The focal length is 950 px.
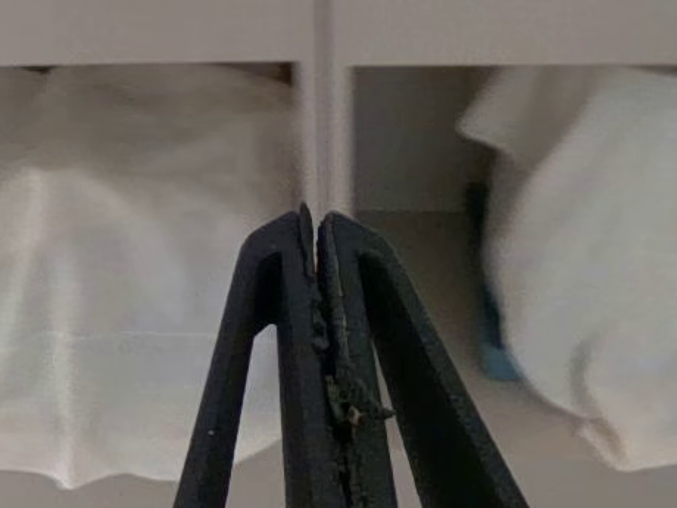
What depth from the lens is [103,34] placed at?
0.585 metres

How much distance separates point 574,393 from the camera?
0.871 m

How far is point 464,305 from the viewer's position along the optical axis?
988mm

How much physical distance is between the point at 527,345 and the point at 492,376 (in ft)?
0.227

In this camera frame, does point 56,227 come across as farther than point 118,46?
Yes

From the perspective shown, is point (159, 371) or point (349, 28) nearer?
point (349, 28)

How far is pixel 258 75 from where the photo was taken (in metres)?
0.884

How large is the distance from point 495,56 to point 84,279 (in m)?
0.410

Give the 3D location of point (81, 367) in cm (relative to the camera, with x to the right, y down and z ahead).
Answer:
(-23.0, 10.1, 83.4)

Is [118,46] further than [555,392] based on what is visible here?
No

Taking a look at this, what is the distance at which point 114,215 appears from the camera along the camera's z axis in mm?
810

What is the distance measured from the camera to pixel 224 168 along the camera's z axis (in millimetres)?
839

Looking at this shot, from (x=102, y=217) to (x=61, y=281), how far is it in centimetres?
6.8

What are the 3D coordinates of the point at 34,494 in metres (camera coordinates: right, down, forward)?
(-0.302, 0.237, 0.914)

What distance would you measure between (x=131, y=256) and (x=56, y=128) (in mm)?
141

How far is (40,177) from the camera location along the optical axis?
79.9 cm

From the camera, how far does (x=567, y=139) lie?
0.753 meters

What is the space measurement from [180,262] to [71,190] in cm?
11.2

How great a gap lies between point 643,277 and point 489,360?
0.164 m

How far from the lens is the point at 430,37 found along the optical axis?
1.917 feet

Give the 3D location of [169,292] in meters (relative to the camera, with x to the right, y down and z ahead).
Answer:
(-0.150, 0.033, 0.836)
